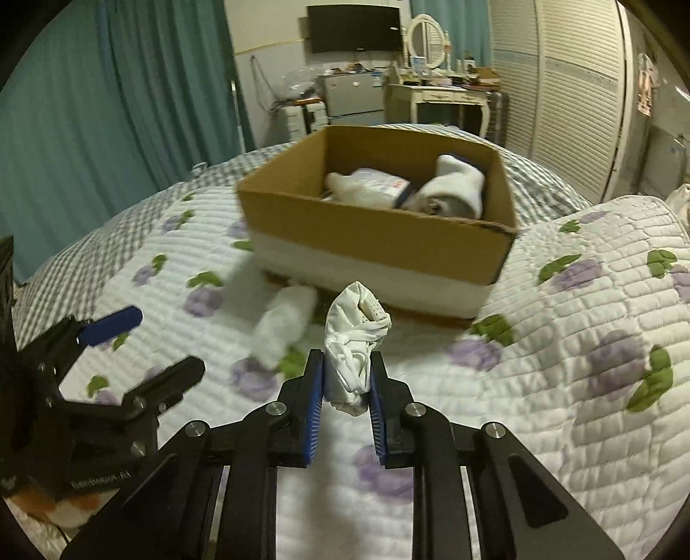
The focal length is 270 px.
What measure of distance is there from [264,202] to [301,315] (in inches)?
3.66

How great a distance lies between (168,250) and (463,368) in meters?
0.39

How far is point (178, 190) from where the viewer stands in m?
0.44

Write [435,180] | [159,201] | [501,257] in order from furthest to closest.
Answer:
[159,201] → [435,180] → [501,257]

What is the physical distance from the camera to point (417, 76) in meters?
1.46

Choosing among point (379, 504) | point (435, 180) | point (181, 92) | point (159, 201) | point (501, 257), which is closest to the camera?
point (379, 504)

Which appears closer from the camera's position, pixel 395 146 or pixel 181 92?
pixel 395 146

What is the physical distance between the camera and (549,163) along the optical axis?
1.55m

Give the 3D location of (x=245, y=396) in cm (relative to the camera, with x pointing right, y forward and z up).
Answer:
(-7.9, 18.9, -8.5)

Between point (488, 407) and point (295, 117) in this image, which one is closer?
point (488, 407)

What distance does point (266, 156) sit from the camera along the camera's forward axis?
464 mm

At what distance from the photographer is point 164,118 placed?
1351 millimetres

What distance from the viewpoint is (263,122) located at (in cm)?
165.2

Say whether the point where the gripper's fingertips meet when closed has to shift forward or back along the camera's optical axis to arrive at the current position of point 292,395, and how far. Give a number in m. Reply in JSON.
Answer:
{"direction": "back", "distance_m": 0.043}

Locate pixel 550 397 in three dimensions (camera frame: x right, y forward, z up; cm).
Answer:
(12.9, 11.8, -6.7)

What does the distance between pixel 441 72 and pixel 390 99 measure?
1.763 feet

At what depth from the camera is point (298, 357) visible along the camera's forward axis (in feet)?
0.70

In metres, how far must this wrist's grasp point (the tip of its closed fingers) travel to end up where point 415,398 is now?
0.07

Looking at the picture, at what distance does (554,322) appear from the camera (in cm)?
14.0

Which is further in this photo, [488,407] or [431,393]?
[431,393]

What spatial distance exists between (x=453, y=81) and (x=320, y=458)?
7.787 ft

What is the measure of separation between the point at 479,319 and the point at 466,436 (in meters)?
0.15

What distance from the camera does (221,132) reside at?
1.63m

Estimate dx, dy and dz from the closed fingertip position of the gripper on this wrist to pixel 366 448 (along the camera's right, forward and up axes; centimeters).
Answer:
(1.2, 1.2, -6.0)

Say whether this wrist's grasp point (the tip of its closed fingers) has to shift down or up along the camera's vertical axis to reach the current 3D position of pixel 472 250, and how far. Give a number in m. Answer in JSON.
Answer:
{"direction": "up", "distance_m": 0.061}

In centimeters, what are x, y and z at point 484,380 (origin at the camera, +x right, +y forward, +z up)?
(9.5, 15.5, -6.1)

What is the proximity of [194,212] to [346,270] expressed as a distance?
0.30 meters
